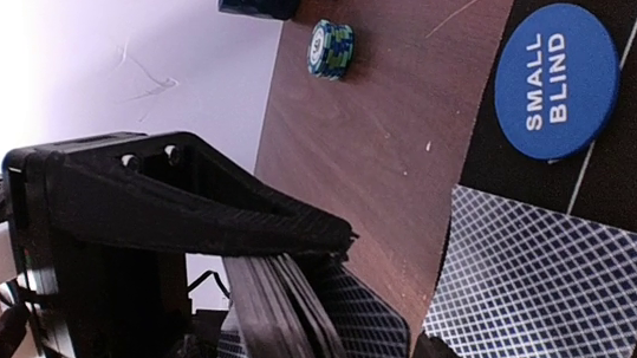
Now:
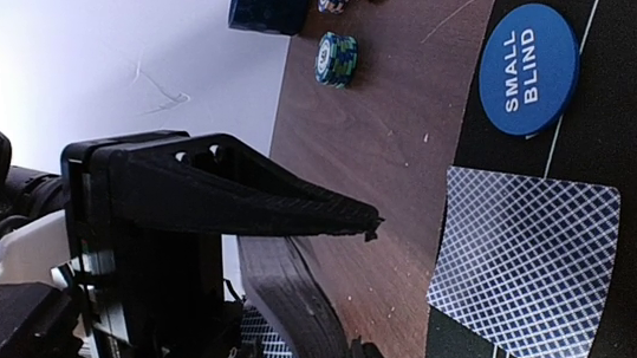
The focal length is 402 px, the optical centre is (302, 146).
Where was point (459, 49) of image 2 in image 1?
[470, 48]
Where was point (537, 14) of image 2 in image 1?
[569, 17]
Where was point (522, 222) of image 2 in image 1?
[539, 261]
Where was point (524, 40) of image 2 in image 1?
[552, 47]
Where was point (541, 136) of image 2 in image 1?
[567, 163]
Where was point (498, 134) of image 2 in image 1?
[514, 154]
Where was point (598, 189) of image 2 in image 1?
[634, 238]
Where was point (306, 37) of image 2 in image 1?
[300, 22]
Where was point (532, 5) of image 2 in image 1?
[563, 5]
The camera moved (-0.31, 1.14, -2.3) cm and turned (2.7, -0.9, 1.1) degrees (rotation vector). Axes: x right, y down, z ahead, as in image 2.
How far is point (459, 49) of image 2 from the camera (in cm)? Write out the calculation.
In image 1: (470, 48)
Lens distortion: too large to triangulate
Estimated depth ≈ 17.6 cm
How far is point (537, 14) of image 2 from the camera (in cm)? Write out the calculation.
In image 1: (569, 17)
Lens distortion: too large to triangulate
Estimated depth ≈ 12.0 cm
